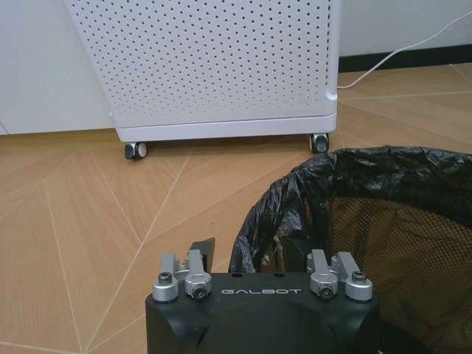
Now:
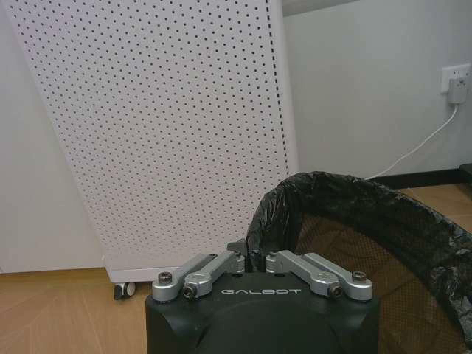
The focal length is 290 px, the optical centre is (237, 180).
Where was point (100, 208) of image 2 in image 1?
[103, 50]
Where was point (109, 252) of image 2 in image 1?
[117, 107]
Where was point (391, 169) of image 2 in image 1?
[435, 41]
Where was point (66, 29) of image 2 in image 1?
out of view
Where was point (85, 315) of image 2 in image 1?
[97, 173]
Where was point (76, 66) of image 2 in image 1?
out of view
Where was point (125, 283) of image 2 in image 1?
[136, 143]
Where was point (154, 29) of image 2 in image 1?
out of view
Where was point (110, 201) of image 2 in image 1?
[114, 41]
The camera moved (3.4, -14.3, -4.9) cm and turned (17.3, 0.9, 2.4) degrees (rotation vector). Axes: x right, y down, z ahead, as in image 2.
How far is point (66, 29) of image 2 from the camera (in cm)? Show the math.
Match in image 1: out of view, so can't triangulate
Depth by eye: about 56.9 cm
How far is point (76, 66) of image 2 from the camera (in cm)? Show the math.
Match in image 1: out of view, so can't triangulate
Depth by eye: about 59.5 cm
